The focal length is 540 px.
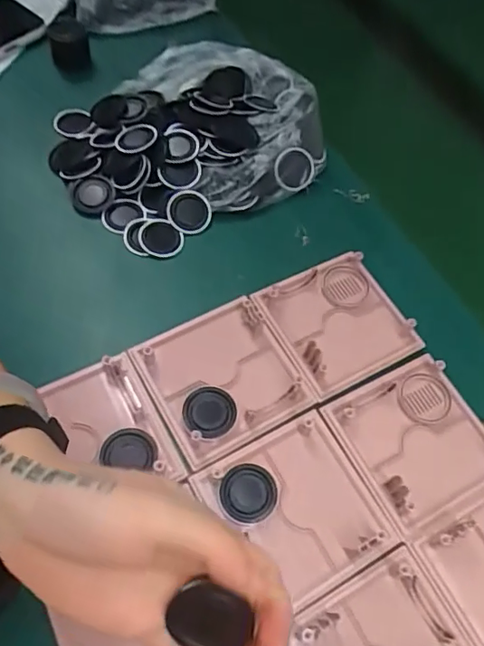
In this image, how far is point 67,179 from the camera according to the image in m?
0.508

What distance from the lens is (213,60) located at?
55.9cm

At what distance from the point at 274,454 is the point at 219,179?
257 mm

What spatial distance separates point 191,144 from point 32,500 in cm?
37.7

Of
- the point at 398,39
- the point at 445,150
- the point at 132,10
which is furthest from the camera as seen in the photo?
the point at 445,150

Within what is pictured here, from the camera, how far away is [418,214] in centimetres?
102.8

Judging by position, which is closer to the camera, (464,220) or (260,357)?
(260,357)

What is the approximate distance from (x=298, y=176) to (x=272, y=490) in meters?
0.302

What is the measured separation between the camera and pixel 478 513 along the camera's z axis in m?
0.381

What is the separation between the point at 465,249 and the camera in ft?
1.982

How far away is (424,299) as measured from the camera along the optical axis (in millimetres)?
534

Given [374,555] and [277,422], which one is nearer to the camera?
[374,555]

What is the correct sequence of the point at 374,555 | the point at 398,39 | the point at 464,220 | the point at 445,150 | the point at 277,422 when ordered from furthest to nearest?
the point at 464,220
the point at 445,150
the point at 398,39
the point at 277,422
the point at 374,555

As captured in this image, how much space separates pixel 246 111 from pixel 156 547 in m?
0.451

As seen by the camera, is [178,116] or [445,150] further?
[445,150]

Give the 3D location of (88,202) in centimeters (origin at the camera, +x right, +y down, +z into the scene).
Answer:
(-14.2, -11.2, 50.4)

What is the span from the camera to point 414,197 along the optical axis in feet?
3.218

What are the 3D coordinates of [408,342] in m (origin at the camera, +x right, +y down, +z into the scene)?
(0.139, 0.016, 0.450)

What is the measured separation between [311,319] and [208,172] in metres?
0.171

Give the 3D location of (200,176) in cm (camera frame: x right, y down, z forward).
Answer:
(-3.8, -13.5, 50.2)

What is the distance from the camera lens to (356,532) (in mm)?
367

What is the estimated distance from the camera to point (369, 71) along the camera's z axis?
31.16 inches

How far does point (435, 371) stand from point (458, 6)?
1.496 ft
